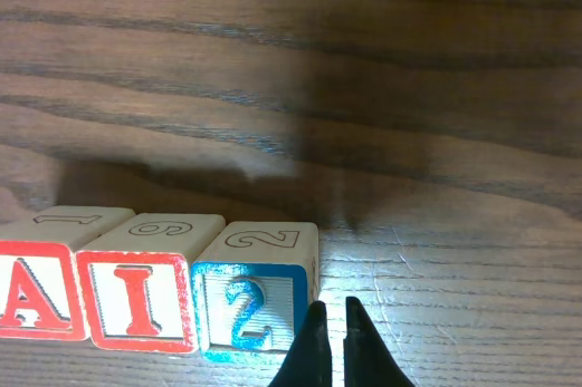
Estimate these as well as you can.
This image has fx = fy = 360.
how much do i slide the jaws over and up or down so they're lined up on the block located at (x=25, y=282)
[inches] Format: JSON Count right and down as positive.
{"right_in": -3.1, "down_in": -0.5}

